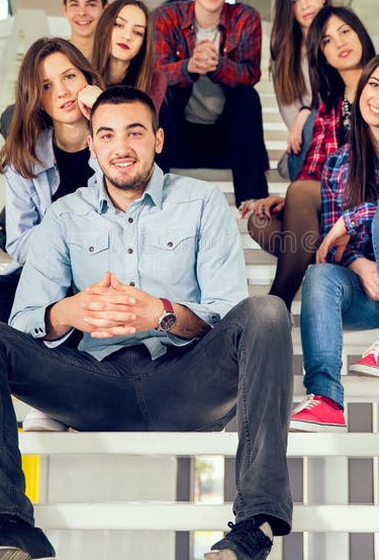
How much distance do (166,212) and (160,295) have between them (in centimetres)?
20

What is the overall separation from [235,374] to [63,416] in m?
0.40

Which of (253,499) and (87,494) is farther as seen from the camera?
(87,494)

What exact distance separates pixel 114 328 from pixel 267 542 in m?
0.56

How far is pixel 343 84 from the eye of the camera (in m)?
3.29

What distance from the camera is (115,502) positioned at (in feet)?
6.95

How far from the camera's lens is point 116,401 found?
222cm

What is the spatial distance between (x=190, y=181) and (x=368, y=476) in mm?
5097

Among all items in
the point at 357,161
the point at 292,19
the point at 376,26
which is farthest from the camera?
the point at 376,26

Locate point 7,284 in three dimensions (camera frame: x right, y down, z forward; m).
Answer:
(-0.46, 0.01, 2.67)

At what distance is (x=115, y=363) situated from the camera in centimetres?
224

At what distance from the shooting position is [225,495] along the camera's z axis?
732cm

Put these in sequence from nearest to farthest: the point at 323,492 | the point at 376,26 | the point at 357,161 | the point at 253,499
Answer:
1. the point at 253,499
2. the point at 357,161
3. the point at 376,26
4. the point at 323,492

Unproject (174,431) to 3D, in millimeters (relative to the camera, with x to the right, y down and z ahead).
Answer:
(-32, 324, 2291)

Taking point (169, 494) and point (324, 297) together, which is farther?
point (169, 494)

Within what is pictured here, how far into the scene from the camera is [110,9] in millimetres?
3318

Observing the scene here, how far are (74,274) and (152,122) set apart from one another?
1.31 ft

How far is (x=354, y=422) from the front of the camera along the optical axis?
289 inches

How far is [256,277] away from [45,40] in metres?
0.93

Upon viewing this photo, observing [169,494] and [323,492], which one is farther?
[323,492]

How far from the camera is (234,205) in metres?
3.60

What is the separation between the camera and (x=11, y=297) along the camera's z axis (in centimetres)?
266

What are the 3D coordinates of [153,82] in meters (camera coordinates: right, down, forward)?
(-0.12, -0.63, 3.35)
